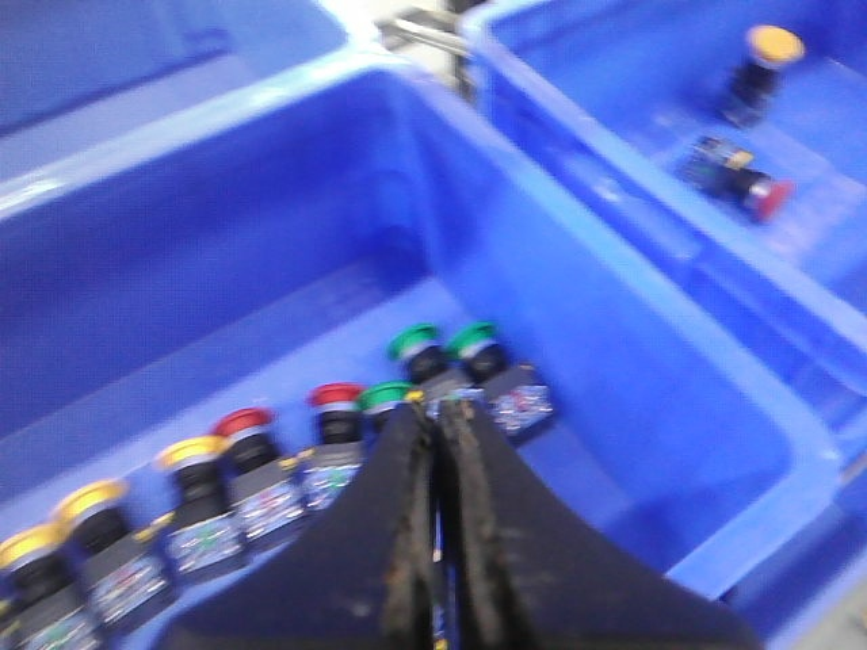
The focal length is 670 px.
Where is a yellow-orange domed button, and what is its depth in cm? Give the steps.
Position in the image: (778, 46)
Edge pixels: (749, 45), (804, 45)
Size in pixels = 804 − 749 = 55 px
Physical size ≈ 4.8 cm
Distance from the camera = focal length × physical size ÷ size in pixels = 670 × 4.8 ÷ 55 = 58.5 cm
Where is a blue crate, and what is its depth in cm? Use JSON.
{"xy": [603, 87], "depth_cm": 54.6}
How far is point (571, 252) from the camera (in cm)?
32.8
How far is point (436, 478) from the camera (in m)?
0.11
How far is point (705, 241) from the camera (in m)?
0.32
